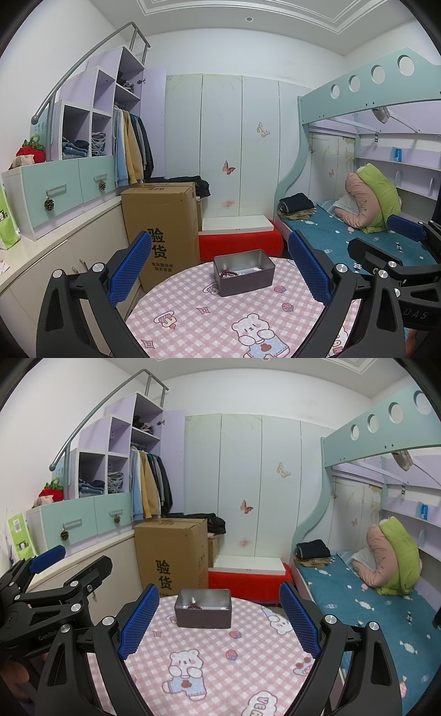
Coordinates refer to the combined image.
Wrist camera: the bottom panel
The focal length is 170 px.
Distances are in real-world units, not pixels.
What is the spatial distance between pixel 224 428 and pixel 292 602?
69.21 inches

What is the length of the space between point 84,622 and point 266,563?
1.582 m

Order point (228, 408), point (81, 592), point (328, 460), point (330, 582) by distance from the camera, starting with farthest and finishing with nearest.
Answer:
point (228, 408) > point (328, 460) > point (330, 582) > point (81, 592)

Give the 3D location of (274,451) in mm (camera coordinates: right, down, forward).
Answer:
(551, -862, 1408)

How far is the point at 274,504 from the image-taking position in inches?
61.48

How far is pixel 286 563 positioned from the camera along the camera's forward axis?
1697 millimetres

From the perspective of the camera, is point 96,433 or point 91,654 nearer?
point 91,654

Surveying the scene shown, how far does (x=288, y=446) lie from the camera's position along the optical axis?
1361 mm

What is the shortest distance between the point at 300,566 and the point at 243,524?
680 mm

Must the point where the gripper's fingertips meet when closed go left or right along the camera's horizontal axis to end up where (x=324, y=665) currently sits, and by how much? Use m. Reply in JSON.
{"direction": "right", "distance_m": 0.041}

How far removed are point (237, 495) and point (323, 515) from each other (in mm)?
906

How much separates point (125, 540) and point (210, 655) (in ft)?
3.135

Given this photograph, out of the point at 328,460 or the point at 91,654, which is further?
the point at 328,460

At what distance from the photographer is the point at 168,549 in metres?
1.050

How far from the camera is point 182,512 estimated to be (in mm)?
1685

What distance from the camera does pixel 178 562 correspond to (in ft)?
3.505

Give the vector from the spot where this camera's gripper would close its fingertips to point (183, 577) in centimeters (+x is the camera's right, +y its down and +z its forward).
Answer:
(-22.8, 20.2, 97.0)

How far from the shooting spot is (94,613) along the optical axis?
718 millimetres

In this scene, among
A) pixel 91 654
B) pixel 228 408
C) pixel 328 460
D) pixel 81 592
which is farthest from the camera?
pixel 228 408

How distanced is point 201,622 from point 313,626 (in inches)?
14.96

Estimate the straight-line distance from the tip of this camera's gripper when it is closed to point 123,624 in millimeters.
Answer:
77

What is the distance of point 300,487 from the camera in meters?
1.457

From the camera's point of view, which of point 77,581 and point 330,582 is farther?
point 330,582

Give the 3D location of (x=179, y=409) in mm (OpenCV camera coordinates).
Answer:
(-394, -1374, 1355)

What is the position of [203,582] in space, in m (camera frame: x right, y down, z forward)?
(-0.104, 0.311, 1.278)

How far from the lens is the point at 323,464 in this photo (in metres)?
1.313

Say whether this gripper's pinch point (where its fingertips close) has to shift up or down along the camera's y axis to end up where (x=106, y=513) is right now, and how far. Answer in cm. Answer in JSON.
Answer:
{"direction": "up", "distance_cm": 22.1}
